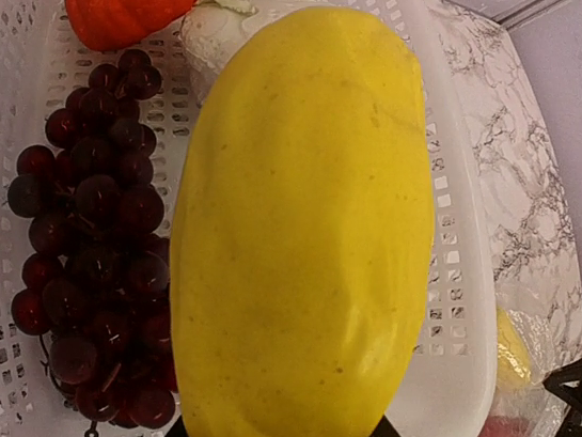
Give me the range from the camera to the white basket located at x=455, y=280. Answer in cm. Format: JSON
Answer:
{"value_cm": 18.2}
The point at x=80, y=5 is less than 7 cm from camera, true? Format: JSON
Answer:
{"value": false}
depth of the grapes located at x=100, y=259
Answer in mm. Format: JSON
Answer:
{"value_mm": 129}
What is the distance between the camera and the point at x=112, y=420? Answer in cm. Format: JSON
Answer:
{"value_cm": 12.7}
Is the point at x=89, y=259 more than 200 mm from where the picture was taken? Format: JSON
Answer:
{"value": false}
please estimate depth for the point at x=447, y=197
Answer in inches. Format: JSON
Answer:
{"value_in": 7.4}
